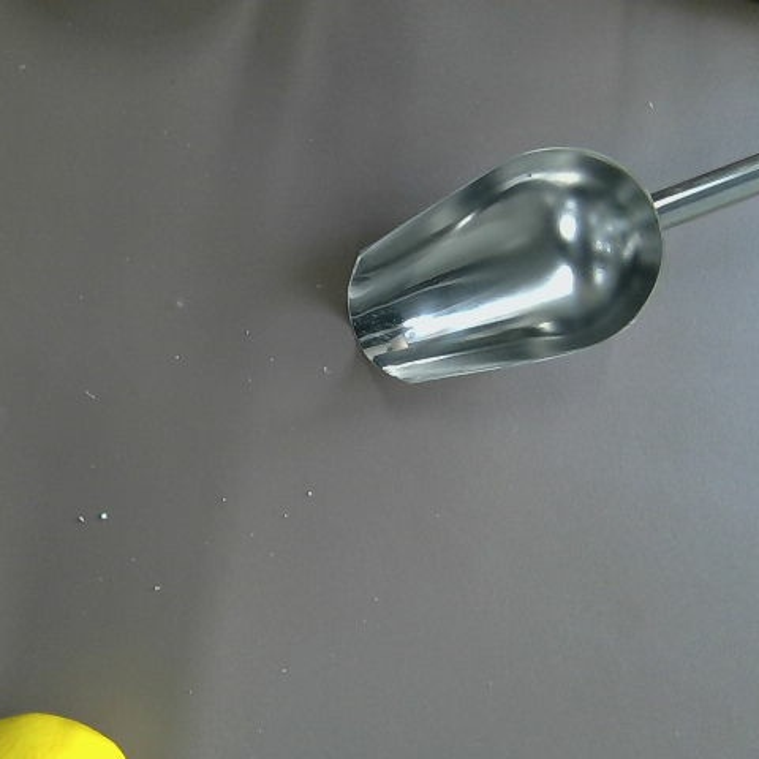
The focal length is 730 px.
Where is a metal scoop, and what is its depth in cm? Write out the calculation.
Location: (506, 269)
Edge pixels: (545, 148), (630, 320)
Span in pixels = √((630 - 545)² + (320 - 148)²) = 192 px
Real span ≈ 9.1 cm
Depth = focal length × real span / span in pixels = 730 × 9.1 / 192 = 34.6 cm
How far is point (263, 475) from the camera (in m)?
0.367
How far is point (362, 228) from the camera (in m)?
0.381
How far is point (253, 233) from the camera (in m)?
0.378
